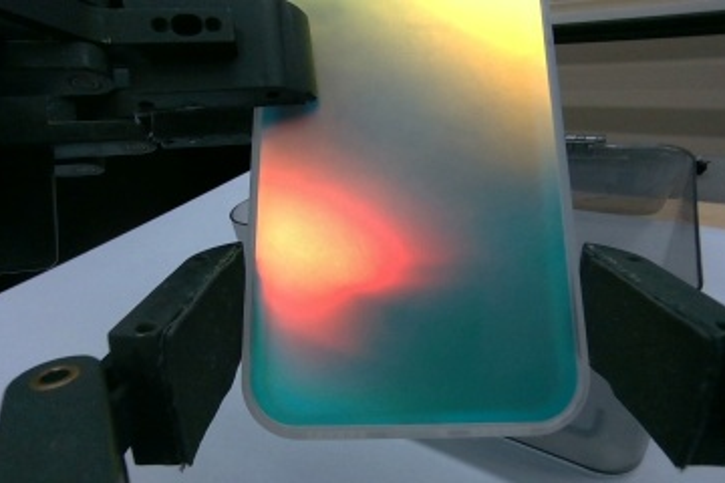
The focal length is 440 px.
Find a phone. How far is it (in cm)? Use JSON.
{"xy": [413, 337], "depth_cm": 8.9}
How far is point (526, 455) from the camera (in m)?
0.206
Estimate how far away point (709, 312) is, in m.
0.067
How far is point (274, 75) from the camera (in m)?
0.097
